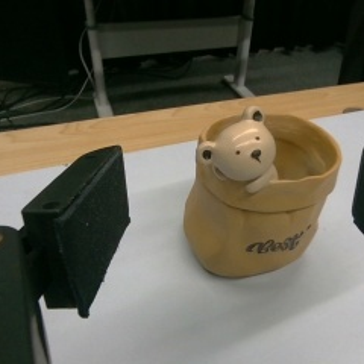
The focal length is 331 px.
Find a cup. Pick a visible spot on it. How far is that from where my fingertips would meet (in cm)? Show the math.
Where the fingertips would meet: pixel (247, 188), depth ≈ 11.2 cm
Cup: pixel (261, 205), depth ≈ 16.2 cm
Forward = object depth − fingertip depth = 16.2 − 11.2 = 5.0 cm
Right of the fingertips ≈ 1.1 cm
Down from the fingertips ≈ 0.9 cm
Total distance = √(forward² + right² + down²) = √(5.0² + 1.1² + 0.9²) = 5.2 cm
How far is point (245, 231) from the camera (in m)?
0.17
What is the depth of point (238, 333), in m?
0.18
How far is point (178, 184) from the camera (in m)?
0.27
